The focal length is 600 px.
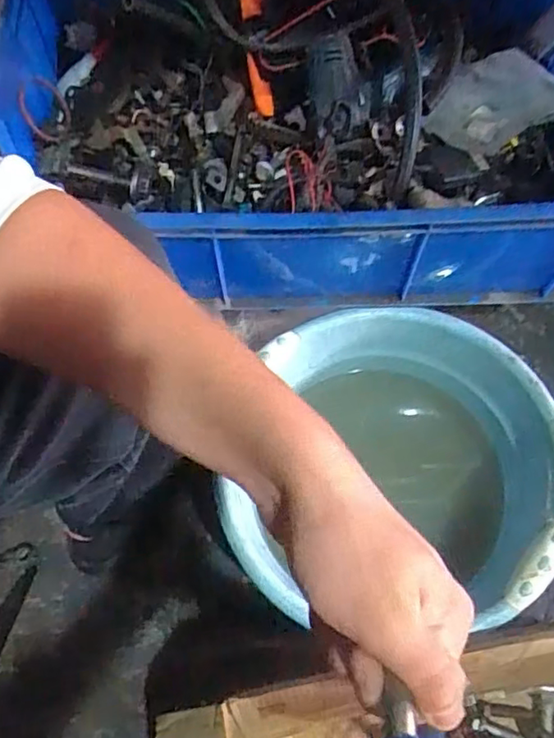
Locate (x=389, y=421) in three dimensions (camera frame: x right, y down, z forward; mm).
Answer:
(210, 99, 1119)

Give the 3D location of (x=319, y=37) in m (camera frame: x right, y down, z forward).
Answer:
(0.047, -0.363, 0.677)

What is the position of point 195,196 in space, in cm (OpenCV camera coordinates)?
(-9.6, -20.4, 72.5)

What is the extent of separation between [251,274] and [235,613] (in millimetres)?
414

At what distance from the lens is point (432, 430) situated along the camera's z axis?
110.1 centimetres

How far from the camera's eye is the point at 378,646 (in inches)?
8.71

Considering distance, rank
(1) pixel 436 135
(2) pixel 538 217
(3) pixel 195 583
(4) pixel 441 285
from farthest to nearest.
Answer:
(3) pixel 195 583
(4) pixel 441 285
(1) pixel 436 135
(2) pixel 538 217

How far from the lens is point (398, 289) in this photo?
67.8 centimetres

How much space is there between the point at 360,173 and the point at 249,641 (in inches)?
21.84

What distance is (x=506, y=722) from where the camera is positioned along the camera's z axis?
2.147ft

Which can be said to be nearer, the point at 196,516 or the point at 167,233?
the point at 167,233

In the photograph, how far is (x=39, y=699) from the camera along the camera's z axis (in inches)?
27.87

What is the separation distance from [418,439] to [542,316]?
34.3cm

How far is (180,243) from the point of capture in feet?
1.969

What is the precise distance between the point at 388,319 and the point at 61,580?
0.528 meters

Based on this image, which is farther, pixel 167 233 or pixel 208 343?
pixel 167 233

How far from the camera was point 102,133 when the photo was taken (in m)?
0.709

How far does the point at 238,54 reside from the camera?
72.7cm

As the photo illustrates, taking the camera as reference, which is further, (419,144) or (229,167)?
(229,167)

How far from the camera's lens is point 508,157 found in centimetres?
68.6

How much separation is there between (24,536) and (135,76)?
61.8 cm

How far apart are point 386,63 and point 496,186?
0.182m

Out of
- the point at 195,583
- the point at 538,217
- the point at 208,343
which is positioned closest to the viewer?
the point at 208,343
